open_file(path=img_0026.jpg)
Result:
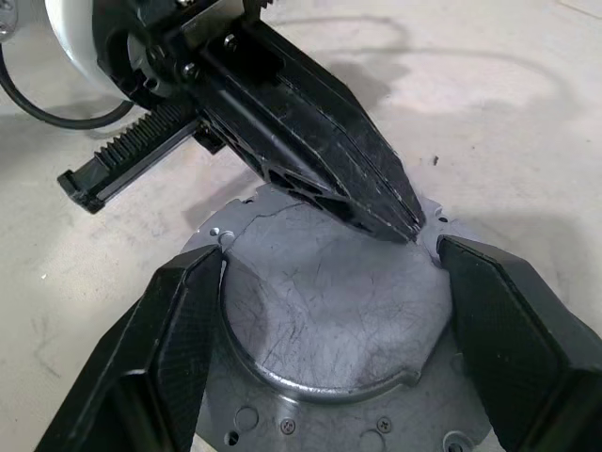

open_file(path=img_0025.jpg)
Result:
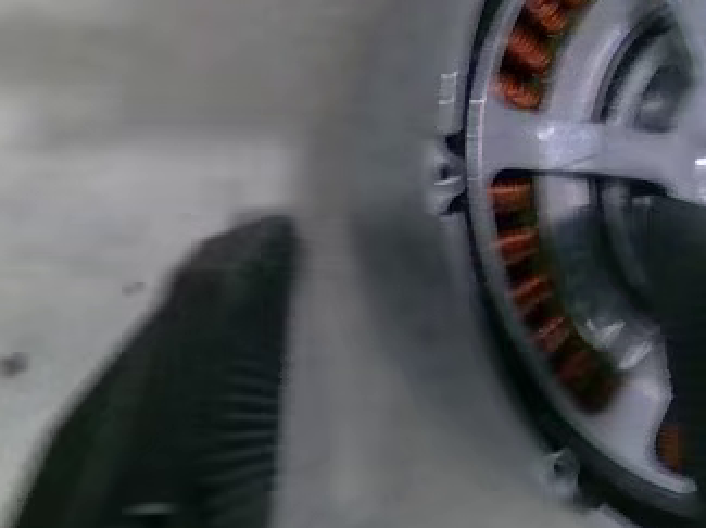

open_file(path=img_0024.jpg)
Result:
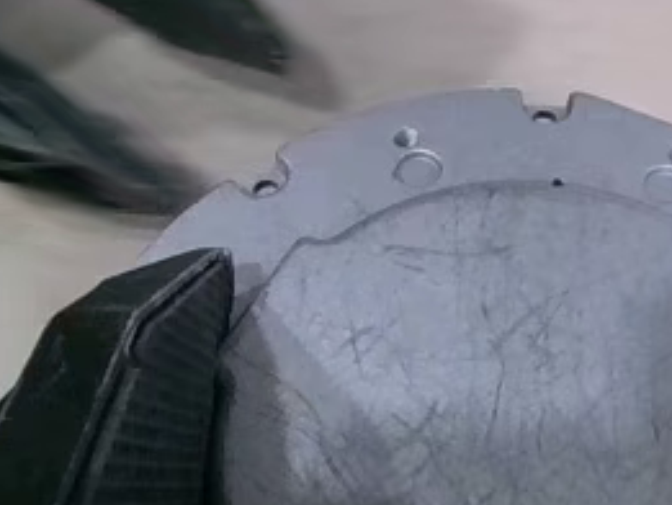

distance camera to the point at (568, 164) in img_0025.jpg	11.0cm
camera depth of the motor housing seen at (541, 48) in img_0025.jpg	11.1cm
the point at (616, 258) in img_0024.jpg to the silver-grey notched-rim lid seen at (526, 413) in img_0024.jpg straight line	1.9cm
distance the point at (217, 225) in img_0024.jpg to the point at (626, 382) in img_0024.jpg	4.7cm
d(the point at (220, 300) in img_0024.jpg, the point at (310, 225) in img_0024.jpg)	1.5cm
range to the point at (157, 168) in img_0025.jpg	11.0cm
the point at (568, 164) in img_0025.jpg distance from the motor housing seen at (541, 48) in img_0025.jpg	1.6cm
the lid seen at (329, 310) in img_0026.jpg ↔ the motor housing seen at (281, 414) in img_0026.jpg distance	2.6cm
